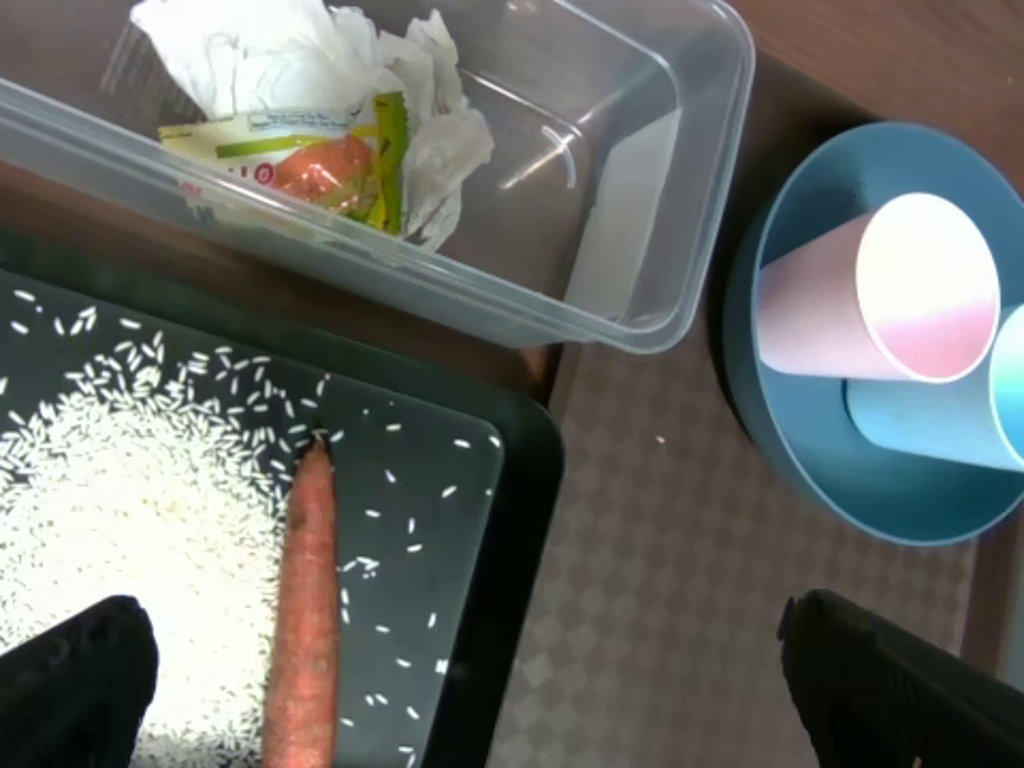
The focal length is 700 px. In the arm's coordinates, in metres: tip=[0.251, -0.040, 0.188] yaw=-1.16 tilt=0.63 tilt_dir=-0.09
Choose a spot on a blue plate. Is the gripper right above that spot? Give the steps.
Blue plate: pixel (916, 500)
Spot straight below the gripper: (304, 510)
Gap right in the picture ≈ 0.297 m
Gap up in the picture ≈ -0.001 m
Picture right, in the arm's axes = (cos(yaw), sin(yaw)) = (cos(-1.16), sin(-1.16)) = (0.399, -0.917)
Picture up, in the arm's axes = (-sin(yaw), cos(yaw)) = (0.917, 0.399)
Move = gap right × picture right + gap up × picture up = 0.297 × (0.399, -0.917) + (-0.001) × (0.917, 0.399) = (0.118, -0.273) m
Target = tip + move = (0.251, -0.040) + (0.118, -0.273) = (0.369, -0.313) m
Length of the move = √(0.118² + (-0.273)²) = 0.297 m
Lined up (within 0.02 m)? 0.297 ≥ 0.02, so no
